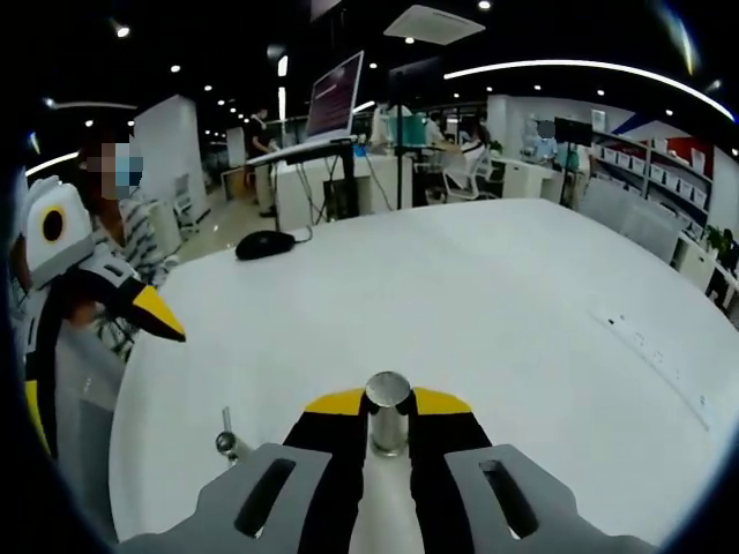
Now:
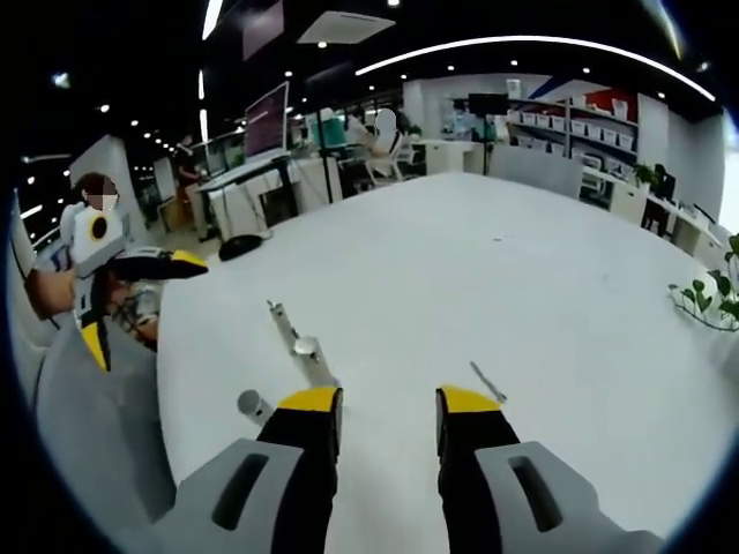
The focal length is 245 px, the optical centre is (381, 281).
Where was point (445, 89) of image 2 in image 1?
[530, 109]
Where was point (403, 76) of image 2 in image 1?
[489, 89]
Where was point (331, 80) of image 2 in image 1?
[414, 74]
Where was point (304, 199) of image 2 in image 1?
[368, 197]
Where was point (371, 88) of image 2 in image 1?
[455, 95]
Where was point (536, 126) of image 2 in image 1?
[616, 164]
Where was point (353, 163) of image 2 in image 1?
[429, 168]
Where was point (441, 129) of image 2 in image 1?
[522, 151]
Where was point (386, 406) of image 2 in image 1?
out of view
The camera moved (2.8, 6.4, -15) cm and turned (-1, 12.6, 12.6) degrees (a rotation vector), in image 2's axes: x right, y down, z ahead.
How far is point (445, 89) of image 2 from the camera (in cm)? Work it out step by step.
Same point in image 1: (530, 109)
Lens distortion: too large to triangulate
Depth ≈ 452.9 cm
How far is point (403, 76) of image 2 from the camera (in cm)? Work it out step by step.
Same point in image 1: (489, 89)
Lens distortion: too large to triangulate
Depth ≈ 459.1 cm
